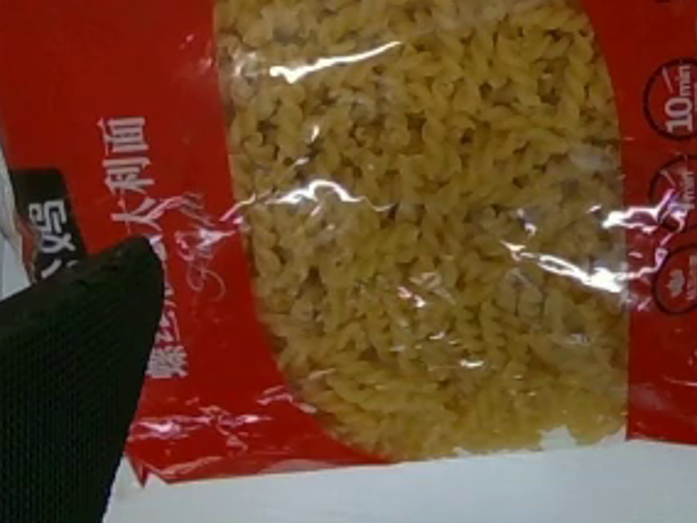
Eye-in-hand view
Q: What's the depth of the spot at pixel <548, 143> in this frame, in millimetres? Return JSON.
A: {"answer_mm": 250}
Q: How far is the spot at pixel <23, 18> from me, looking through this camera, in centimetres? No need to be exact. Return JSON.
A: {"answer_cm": 27}
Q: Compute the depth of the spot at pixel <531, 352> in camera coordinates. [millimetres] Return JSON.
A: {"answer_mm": 282}
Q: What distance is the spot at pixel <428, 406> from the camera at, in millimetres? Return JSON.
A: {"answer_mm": 289}
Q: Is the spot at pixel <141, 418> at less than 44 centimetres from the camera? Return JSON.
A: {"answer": true}
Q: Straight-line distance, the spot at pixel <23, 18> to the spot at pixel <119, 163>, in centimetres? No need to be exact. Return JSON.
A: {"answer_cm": 5}
